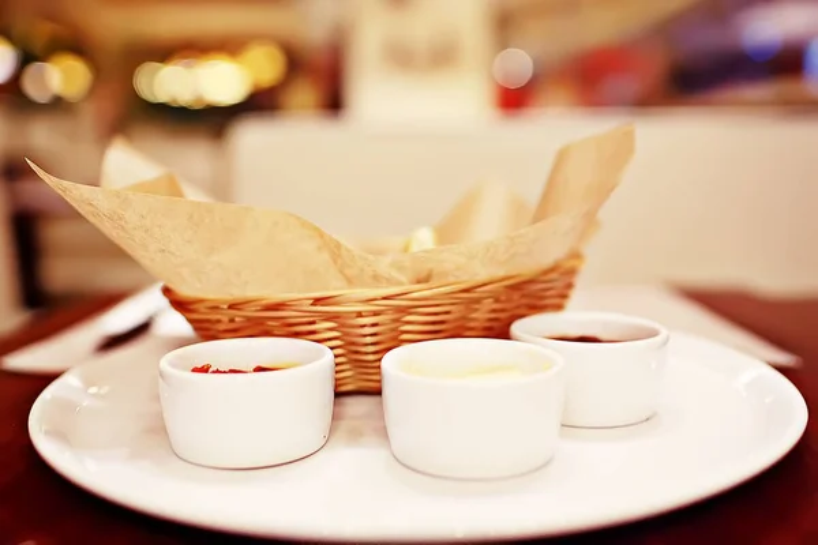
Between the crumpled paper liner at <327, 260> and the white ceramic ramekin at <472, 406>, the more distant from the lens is the crumpled paper liner.
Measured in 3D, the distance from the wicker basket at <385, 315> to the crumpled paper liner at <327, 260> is 0.04 m.
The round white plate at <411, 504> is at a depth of 0.41 m.
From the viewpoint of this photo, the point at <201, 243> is 0.50 m away.
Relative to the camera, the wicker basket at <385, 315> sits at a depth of 0.50 m.
